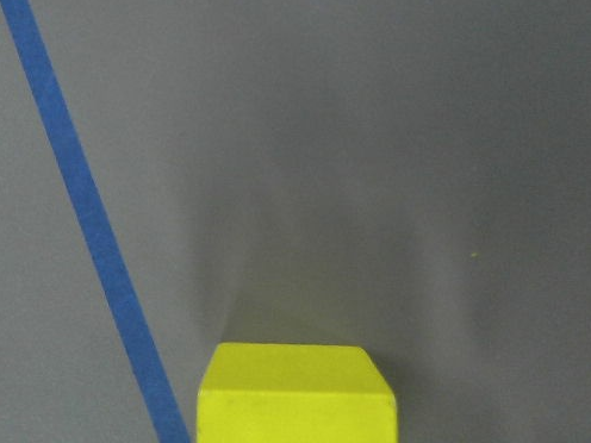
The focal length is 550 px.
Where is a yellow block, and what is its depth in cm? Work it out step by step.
Pixel: (265, 392)
Edges: (199, 392), (392, 392)
Size in the image = 392 − 199 = 193 px
Actual size ≈ 5.0 cm
Distance = focal length × actual size / size in the image = 550 × 5.0 / 193 = 14.2 cm
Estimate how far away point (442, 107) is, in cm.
19.6
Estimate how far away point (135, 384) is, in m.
0.193
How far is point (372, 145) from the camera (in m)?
0.196
